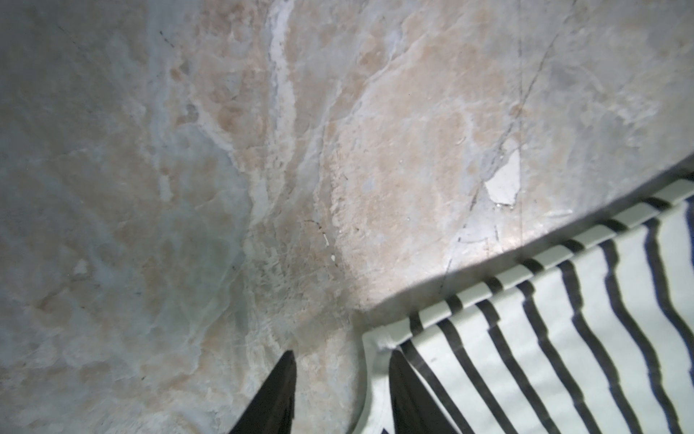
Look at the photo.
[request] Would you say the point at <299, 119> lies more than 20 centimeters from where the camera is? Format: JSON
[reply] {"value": false}
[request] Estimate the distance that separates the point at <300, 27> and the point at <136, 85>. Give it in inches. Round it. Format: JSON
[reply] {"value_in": 3}
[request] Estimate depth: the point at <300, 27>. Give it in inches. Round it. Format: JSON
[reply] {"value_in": 4}
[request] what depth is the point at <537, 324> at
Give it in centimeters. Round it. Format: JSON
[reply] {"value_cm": 12}
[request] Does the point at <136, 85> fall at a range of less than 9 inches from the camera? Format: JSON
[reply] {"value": true}
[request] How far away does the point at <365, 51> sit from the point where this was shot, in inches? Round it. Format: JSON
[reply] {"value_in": 4}
